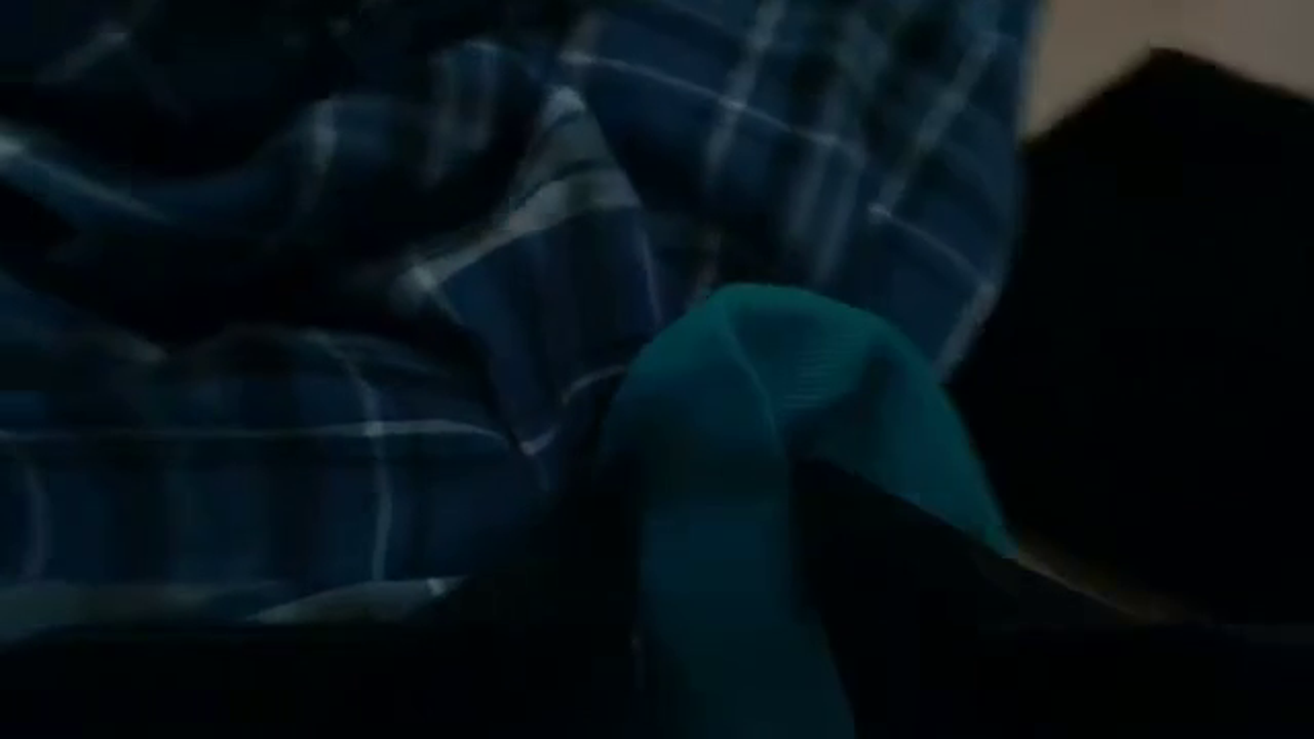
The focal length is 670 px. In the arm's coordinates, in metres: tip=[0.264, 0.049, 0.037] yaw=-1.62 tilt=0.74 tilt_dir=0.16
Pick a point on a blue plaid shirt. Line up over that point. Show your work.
Blue plaid shirt: pixel (372, 212)
Where the gripper would land: (723, 493)
Offset right in the picture ~ -0.057 m
Offset up in the picture ~ 0.048 m
Picture right, in the arm's axes = (cos(yaw), sin(yaw)) = (cos(-1.62), sin(-1.62)) = (-0.049, -0.999)
Picture up, in the arm's axes = (-sin(yaw), cos(yaw)) = (0.999, -0.049)
Move = offset right * picture right + offset up * picture up = -0.057 * (-0.049, -0.999) + 0.048 * (0.999, -0.049) = (0.051, 0.055) m
Goal = tip + move = (0.264, 0.049) + (0.051, 0.055) = (0.315, 0.104) m
Distance to move = sqrt(0.051**2 + 0.055**2) = 0.075 m
Lined up already (within 0.02 m)? 0.075 >= 0.02, so no
